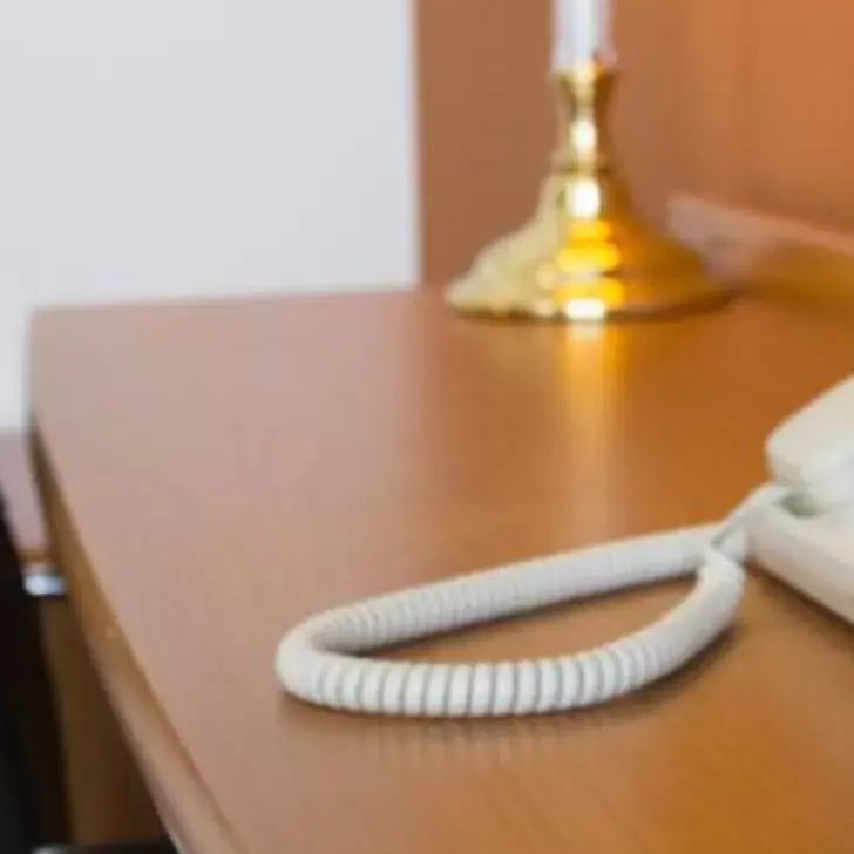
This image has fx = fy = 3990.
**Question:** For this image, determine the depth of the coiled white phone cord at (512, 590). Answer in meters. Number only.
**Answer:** 1.250

